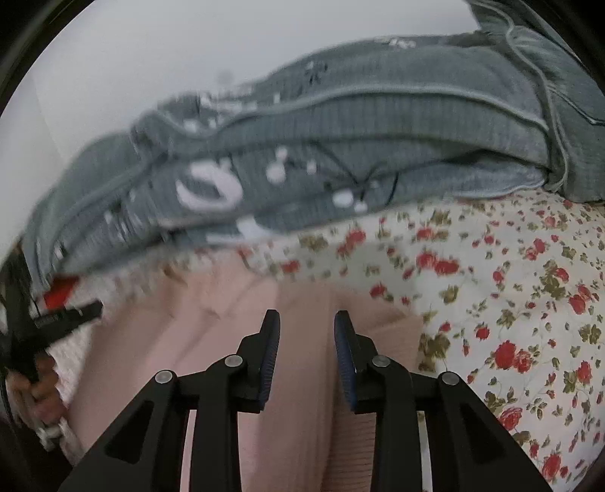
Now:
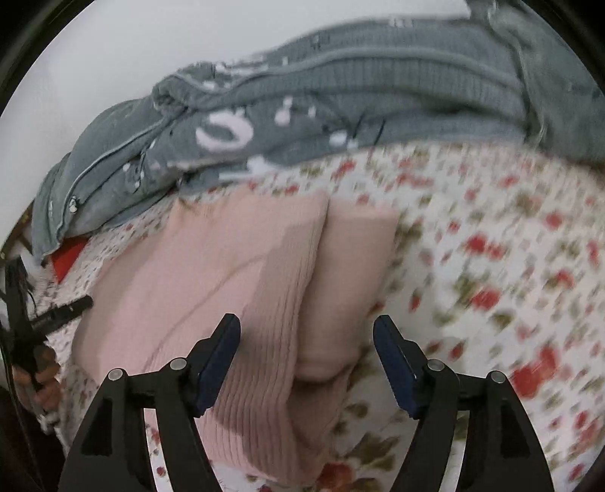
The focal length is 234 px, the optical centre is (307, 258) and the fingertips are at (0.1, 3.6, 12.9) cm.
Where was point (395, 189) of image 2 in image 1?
[415, 272]
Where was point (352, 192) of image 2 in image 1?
[364, 276]
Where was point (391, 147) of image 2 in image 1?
[407, 209]
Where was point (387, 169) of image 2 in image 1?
[403, 242]
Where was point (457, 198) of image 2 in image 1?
[485, 282]
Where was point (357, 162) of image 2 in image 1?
[368, 231]
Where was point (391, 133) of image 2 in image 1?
[405, 191]
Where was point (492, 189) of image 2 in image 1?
[520, 263]
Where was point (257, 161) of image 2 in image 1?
[248, 223]
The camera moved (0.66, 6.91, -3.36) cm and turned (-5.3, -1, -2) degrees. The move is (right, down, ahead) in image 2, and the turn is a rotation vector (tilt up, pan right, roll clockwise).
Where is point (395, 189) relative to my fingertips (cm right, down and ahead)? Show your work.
Match in image 1: (415, 272)
Lens distortion: too large to triangulate
Depth ≈ 21.2 cm
Right of the camera ≈ 8.6 cm
Down from the camera ≈ -6.7 cm
Offset = (right, down, depth) − fingertips = (8.6, -6.7, 21.2) − (0.1, 3.6, 12.9) = (8.5, -10.3, 8.3) cm
Would the fingertips close on that exact spot? no
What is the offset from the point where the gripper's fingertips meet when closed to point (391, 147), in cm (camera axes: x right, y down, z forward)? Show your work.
Match in image 1: (407, 209)
Lens distortion: too large to triangulate
Depth ≈ 25.7 cm
Right of the camera ≈ 10.6 cm
Down from the camera ≈ -14.0 cm
Offset = (right, down, depth) − fingertips = (10.6, -14.0, 25.7) − (0.1, 3.6, 12.9) = (10.5, -17.6, 12.8) cm
Would the fingertips close on that exact spot? no
